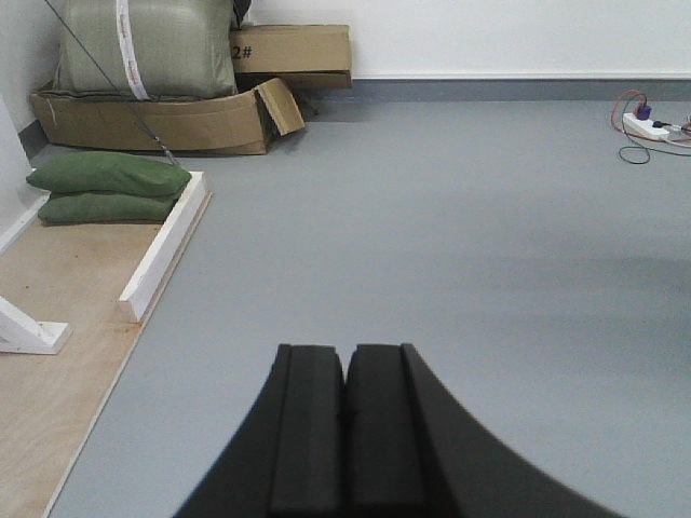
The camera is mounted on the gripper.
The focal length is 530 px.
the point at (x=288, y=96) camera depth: 226cm
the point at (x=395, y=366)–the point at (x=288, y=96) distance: 224cm
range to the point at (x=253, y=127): 210cm
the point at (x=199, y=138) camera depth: 210cm
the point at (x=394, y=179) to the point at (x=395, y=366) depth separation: 186cm
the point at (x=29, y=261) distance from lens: 161cm
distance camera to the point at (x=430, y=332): 136cm
